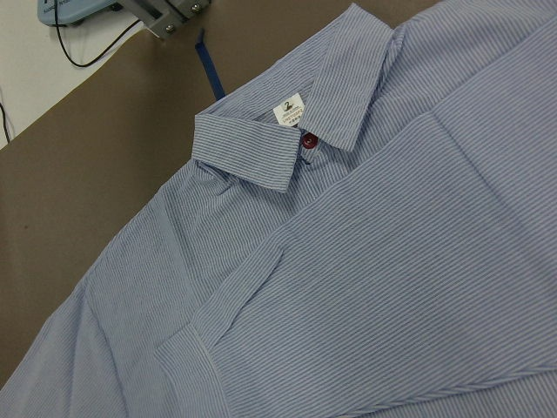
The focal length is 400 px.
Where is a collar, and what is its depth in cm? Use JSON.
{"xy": [287, 131], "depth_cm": 32.5}
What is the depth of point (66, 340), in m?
0.40
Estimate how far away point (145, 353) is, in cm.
36.1
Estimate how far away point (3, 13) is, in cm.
73.3
